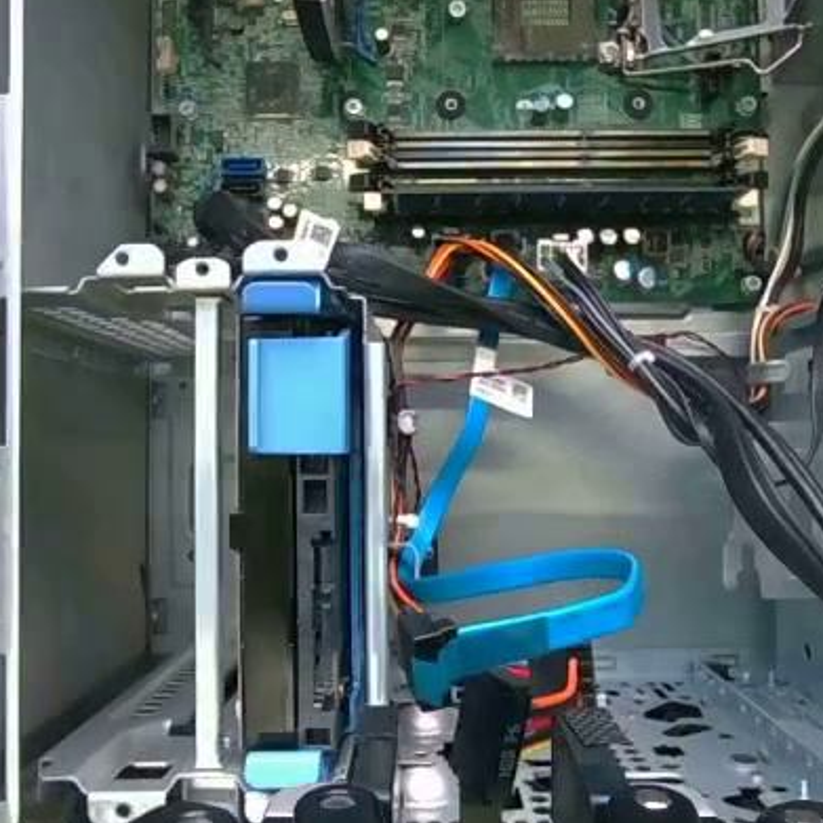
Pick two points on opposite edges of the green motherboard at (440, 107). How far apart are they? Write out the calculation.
Physical span: about 24.3 cm
Endpoints: (152, 107), (760, 107)
Span in pixels = 760 - 152 = 608 px
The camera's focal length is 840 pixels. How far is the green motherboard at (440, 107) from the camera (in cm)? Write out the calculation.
Depth = focal length * physical span / span in pixels = 840 * 24.3 / 608 = 33.6 cm
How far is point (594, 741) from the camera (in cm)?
13.6
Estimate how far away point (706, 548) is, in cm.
34.4
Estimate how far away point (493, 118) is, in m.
0.33
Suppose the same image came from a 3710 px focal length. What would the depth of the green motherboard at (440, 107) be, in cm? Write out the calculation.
Depth = focal length * physical span / span in pixels = 3710 * 24.3 / 608 = 148.3 cm
